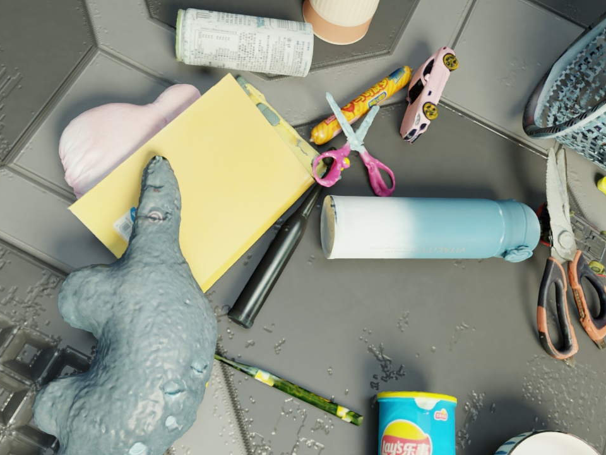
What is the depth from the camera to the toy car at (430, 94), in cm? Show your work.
Opposite edges: (445, 47), (406, 141)
Real span across the line of sight: about 11.5 cm
Span in pixels = sqrt((445 - 406)^2 + (141 - 47)^2) = 102 px
Focal length: about 580 px
Distance from the camera = focal length * real span / span in pixels = 580 * 11.5 / 102 = 65.4 cm
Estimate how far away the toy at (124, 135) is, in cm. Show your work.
Opposite edges: (69, 185), (190, 84)
Real span across the line of sight: about 15.7 cm
Span in pixels = sqrt((190 - 69)^2 + (185 - 84)^2) = 158 px
Distance from the camera = focal length * real span / span in pixels = 580 * 15.7 / 158 = 57.6 cm
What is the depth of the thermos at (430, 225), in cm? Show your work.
Opposite edges: (319, 226), (540, 232)
Real span across the line of sight: about 22.6 cm
Span in pixels = sqrt((540 - 319)^2 + (232 - 226)^2) = 221 px
Distance from the camera = focal length * real span / span in pixels = 580 * 22.6 / 221 = 59.3 cm
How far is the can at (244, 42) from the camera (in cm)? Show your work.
Opposite edges: (175, 35), (312, 51)
Real span across the line of sight: about 15.2 cm
Span in pixels = sqrt((312 - 175)^2 + (51 - 35)^2) = 138 px
Distance from the camera = focal length * real span / span in pixels = 580 * 15.2 / 138 = 63.9 cm
